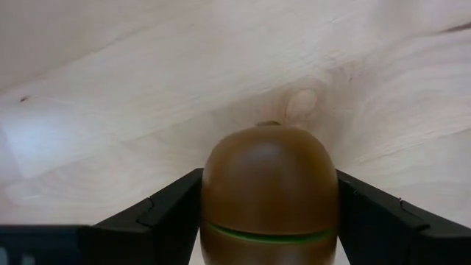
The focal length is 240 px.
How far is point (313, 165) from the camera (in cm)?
8.0
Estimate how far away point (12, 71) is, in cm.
11.8
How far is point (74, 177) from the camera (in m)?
0.12
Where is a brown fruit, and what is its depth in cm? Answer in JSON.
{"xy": [269, 193], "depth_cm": 7.5}
